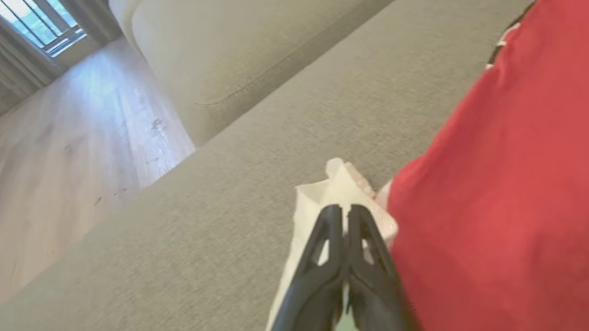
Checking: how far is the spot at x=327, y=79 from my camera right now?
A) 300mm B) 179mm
A)
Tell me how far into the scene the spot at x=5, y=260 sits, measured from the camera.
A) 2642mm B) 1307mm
B)
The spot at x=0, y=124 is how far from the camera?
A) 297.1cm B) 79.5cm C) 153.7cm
A)
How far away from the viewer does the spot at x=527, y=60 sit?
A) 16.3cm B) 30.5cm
A)
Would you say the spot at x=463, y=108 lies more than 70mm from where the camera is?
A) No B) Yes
B)
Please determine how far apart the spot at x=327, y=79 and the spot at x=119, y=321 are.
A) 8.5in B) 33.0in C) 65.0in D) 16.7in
A)
